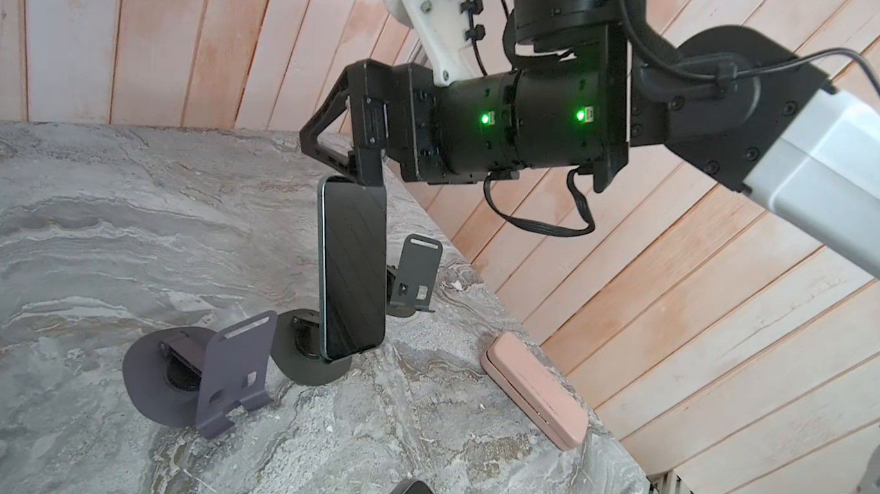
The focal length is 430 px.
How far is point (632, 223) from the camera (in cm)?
65.1
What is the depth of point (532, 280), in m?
0.750
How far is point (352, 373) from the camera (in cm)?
44.1
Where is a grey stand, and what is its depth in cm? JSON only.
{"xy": [296, 341], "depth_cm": 42.0}
